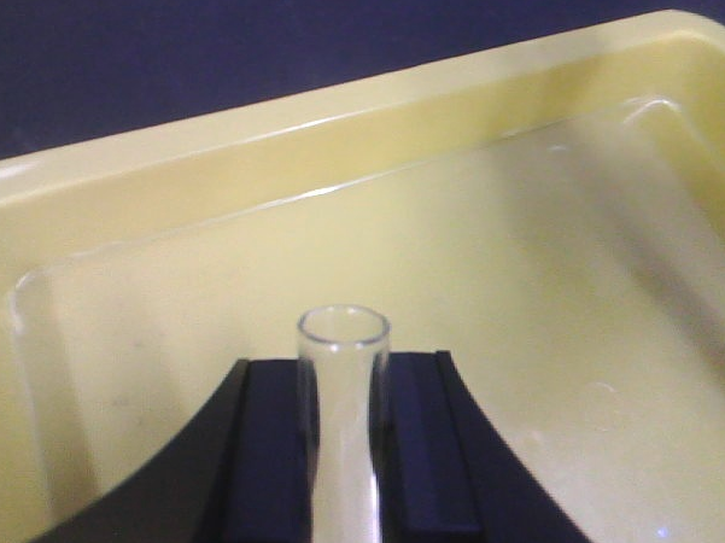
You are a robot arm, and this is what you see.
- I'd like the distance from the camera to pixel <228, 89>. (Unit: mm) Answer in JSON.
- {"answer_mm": 247}
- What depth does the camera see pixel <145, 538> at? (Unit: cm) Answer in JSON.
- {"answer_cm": 6.2}
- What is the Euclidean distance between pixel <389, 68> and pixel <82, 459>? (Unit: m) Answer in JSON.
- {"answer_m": 0.197}
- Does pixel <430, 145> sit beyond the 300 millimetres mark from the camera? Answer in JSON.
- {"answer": false}
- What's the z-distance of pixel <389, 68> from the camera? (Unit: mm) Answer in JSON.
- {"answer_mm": 266}
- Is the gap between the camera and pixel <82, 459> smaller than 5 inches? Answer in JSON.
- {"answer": false}
